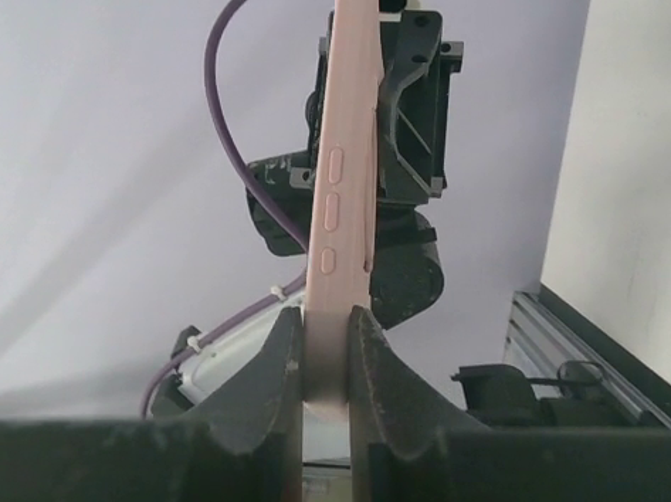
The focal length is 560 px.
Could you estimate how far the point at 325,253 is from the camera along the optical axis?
0.456ft

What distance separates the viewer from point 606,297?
56.1 cm

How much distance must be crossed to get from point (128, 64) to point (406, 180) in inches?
23.47

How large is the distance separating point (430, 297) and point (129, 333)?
57.2cm

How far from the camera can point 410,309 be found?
40.5cm

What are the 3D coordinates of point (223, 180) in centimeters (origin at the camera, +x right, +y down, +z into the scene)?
(-15.6, -9.8, 77.0)

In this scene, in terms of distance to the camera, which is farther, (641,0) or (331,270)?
(641,0)

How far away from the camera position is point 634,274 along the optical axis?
515mm

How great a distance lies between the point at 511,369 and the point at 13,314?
70.4 centimetres

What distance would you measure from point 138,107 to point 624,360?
2.147 ft

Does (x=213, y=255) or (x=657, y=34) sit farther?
(x=213, y=255)

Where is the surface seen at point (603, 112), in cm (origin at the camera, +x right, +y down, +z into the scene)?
(29.3, -15.1, 60.2)

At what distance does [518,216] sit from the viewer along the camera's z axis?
2.627 feet

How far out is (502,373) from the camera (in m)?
0.530

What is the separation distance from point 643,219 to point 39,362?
0.826 metres

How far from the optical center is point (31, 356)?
830 mm

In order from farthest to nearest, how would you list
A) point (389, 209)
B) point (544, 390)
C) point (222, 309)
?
point (222, 309) > point (544, 390) > point (389, 209)

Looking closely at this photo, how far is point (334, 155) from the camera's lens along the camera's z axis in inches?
5.95

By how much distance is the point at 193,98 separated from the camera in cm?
74.2

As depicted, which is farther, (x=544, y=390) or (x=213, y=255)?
(x=213, y=255)

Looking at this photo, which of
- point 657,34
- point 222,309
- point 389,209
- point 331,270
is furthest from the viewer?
point 222,309

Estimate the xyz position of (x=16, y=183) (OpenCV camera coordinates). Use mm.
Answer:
(-443, -94, 764)

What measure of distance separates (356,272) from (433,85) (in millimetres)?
177
